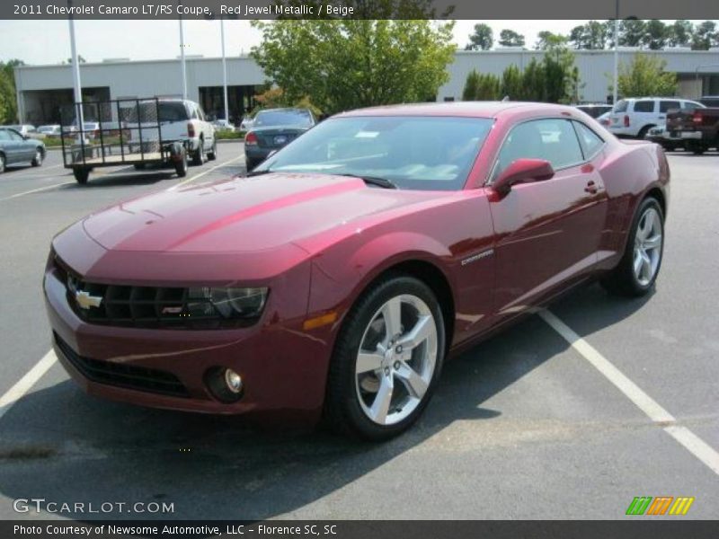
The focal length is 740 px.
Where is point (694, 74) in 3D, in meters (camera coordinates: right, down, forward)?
(32.32, -18.87, 71.00)

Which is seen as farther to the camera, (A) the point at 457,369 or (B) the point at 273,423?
(A) the point at 457,369

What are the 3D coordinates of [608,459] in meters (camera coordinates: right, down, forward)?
(1.11, 0.85, 3.29)

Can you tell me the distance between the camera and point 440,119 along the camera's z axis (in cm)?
455

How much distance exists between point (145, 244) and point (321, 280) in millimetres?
808

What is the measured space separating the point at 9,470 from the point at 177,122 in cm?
1695

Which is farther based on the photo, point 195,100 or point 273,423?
point 195,100

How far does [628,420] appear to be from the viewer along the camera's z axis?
368cm

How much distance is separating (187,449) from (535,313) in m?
2.25

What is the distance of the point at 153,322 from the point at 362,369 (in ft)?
3.00

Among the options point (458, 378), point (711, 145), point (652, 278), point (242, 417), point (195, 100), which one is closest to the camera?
point (242, 417)

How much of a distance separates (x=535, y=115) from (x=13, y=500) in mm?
3674

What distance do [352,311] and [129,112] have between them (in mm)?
15271

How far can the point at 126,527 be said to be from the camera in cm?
280

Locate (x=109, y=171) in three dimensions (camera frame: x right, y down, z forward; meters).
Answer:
(-6.93, -2.72, 20.36)

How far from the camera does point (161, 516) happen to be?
2863 millimetres

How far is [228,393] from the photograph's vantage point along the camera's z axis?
2.98 meters

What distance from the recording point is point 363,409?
10.7 feet

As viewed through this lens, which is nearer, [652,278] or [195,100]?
[652,278]

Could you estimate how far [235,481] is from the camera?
123 inches

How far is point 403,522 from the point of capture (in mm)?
2816

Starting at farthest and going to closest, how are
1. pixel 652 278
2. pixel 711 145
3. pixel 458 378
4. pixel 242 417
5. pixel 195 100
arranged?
pixel 195 100, pixel 711 145, pixel 652 278, pixel 458 378, pixel 242 417

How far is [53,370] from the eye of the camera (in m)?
4.45
